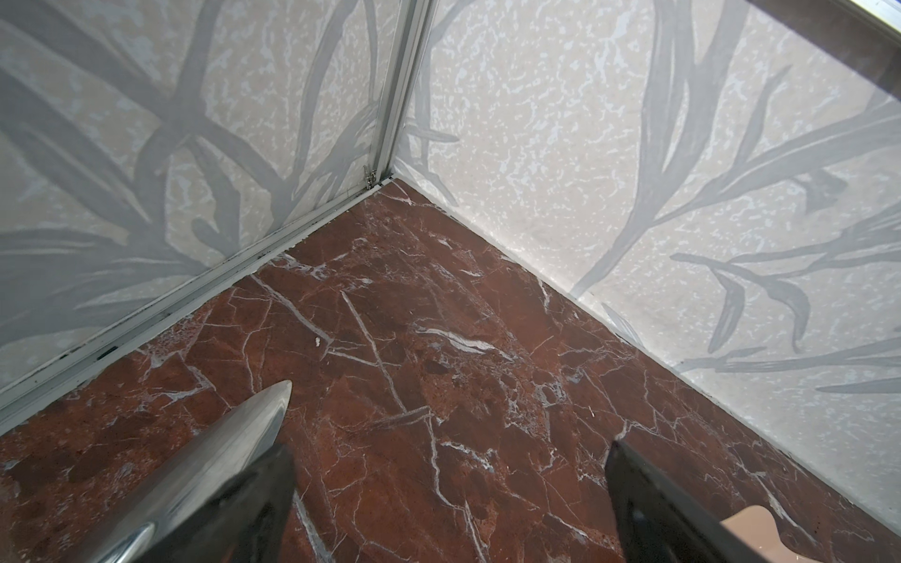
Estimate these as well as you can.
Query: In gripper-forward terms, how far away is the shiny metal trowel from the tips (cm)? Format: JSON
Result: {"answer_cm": 6.3}
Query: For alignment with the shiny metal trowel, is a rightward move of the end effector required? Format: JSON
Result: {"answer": false}
